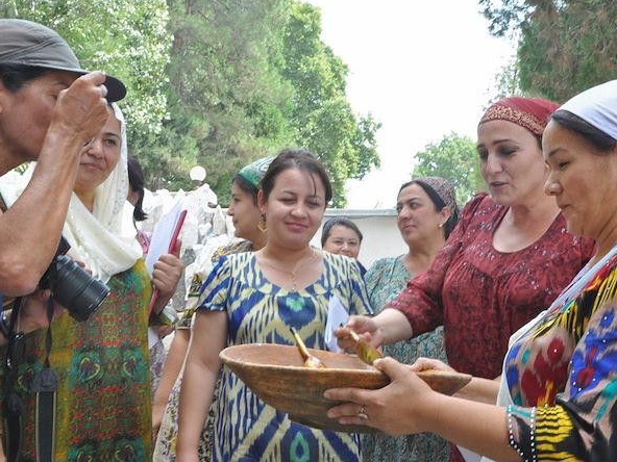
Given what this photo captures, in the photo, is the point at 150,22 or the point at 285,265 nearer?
the point at 285,265

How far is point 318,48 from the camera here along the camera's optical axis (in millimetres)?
47192

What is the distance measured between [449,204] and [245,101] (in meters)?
29.4

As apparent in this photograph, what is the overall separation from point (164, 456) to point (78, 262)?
167 centimetres

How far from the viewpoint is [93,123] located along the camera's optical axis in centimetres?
223

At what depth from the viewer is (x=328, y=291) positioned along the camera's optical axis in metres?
3.04

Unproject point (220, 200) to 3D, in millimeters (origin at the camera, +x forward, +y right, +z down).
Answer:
(31983, -3363, -1175)

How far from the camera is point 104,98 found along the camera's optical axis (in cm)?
226

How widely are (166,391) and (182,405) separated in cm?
103

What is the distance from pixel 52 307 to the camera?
8.55 ft

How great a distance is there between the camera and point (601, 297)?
68.1 inches

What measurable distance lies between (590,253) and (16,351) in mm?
1834

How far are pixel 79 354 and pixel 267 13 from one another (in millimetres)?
33514

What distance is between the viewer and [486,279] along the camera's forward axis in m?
2.79

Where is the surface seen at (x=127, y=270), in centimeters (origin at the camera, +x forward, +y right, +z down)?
(330, -71, 15)

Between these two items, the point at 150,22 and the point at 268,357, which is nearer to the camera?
the point at 268,357

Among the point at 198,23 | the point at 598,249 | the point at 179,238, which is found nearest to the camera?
the point at 598,249

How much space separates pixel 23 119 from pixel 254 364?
0.98 m

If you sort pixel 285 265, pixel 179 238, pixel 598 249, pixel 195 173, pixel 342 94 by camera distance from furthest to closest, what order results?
pixel 342 94
pixel 195 173
pixel 179 238
pixel 285 265
pixel 598 249

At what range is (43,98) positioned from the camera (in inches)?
91.8

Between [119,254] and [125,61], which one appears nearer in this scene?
[119,254]

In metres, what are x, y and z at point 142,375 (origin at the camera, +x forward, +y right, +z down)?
(3.18, -0.63, 0.55)

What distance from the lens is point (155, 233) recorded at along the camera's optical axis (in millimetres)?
3741
